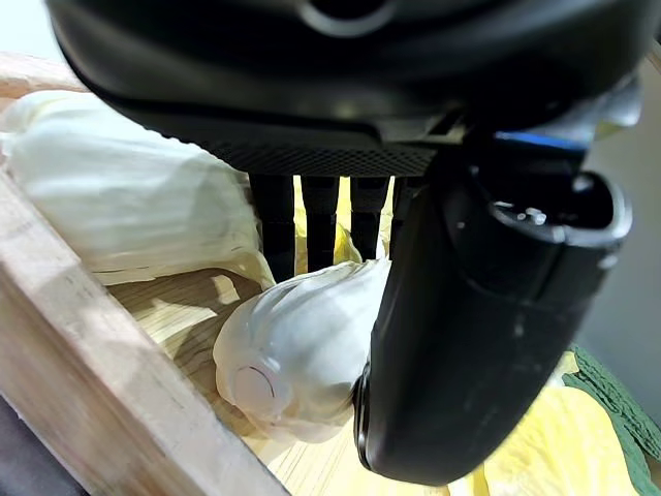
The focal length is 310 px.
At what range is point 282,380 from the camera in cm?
8.6

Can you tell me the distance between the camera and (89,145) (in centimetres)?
10.3

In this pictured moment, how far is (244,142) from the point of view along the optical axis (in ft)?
0.205

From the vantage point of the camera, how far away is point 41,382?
0.290 ft

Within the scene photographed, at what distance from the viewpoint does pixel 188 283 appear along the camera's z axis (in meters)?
0.141

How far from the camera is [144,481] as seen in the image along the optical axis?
87 millimetres

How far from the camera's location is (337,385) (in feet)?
0.281

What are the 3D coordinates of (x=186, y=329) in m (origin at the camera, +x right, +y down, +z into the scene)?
(-0.066, 0.028, 0.128)

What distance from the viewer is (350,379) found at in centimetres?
8.6

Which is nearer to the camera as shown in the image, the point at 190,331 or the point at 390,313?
the point at 390,313

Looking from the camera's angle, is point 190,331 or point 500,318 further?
point 190,331

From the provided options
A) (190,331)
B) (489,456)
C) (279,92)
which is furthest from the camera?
(190,331)

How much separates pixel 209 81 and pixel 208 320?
11.2 cm

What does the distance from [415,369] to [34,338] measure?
9.9 centimetres

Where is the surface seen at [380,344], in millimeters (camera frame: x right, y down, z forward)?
(7, 18, 69)

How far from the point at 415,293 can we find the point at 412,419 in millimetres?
28

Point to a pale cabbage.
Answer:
(300,345)

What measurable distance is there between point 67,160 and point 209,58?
9.0 cm
